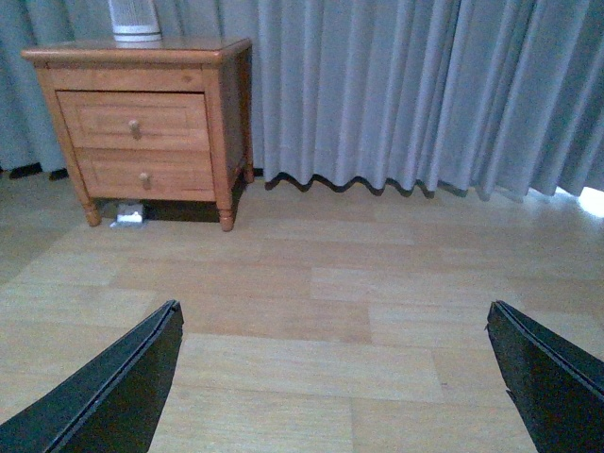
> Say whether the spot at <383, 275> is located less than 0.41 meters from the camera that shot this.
No
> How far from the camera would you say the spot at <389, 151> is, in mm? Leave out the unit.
1253
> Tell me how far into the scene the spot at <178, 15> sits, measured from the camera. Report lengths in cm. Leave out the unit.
104.1
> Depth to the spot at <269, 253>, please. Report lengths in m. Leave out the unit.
1.054
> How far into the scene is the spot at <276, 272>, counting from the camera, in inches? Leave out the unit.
38.7
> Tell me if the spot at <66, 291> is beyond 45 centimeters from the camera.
Yes
